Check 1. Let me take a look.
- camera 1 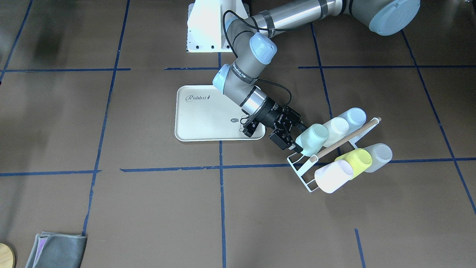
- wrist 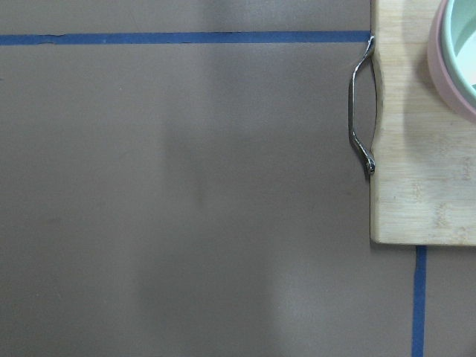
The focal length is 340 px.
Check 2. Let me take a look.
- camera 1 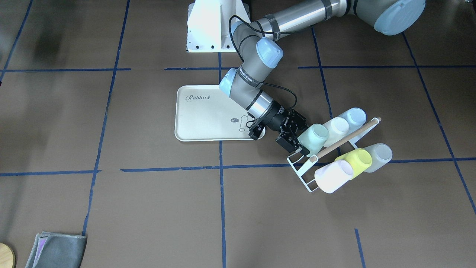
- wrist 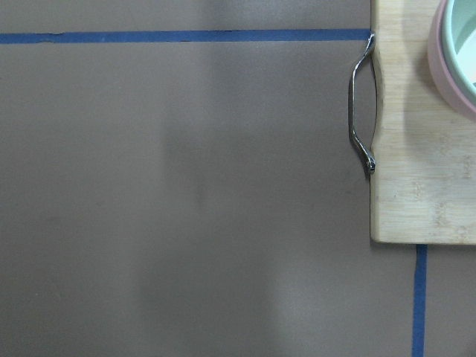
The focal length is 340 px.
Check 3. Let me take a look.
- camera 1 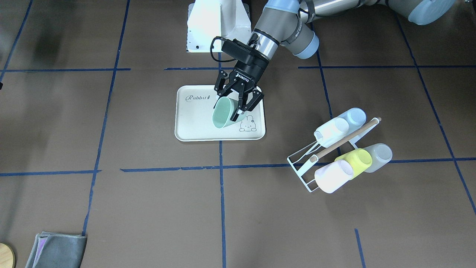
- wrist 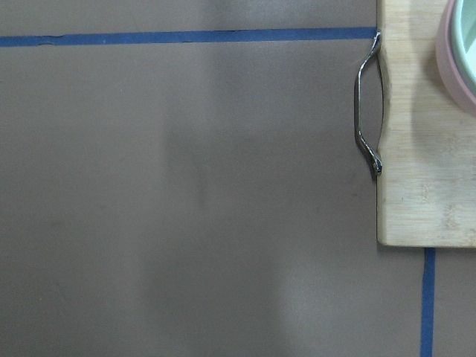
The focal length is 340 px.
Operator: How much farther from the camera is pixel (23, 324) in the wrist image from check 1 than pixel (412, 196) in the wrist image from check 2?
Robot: 45 millimetres
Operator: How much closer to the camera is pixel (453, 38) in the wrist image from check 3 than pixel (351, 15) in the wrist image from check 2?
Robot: 92 millimetres
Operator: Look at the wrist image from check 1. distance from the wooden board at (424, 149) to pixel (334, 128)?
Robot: 75 millimetres
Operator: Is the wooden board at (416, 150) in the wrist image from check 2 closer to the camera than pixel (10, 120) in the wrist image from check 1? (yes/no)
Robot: Yes
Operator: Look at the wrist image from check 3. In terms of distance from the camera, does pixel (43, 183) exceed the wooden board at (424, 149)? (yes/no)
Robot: Yes
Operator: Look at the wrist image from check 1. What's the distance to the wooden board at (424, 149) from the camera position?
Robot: 283 millimetres
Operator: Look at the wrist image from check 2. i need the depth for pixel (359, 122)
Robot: 302 millimetres
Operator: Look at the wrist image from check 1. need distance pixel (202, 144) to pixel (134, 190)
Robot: 77 millimetres
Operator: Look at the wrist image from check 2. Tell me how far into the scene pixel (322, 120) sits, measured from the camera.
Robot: 305 millimetres
